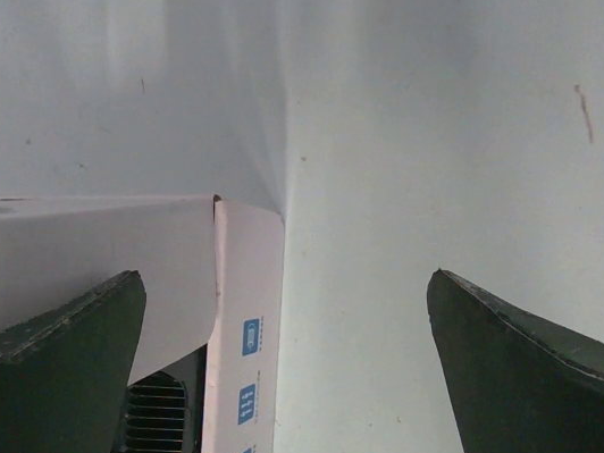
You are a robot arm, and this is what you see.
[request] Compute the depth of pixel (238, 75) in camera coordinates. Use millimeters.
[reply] Approximately 274 mm
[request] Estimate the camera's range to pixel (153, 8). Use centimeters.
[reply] Approximately 30.4 cm
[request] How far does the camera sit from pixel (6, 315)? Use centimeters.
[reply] Approximately 10.9 cm
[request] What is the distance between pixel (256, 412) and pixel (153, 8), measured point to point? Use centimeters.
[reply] Approximately 24.8 cm
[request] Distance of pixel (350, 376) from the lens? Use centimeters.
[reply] Approximately 23.4 cm
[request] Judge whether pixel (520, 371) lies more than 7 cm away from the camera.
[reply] Yes
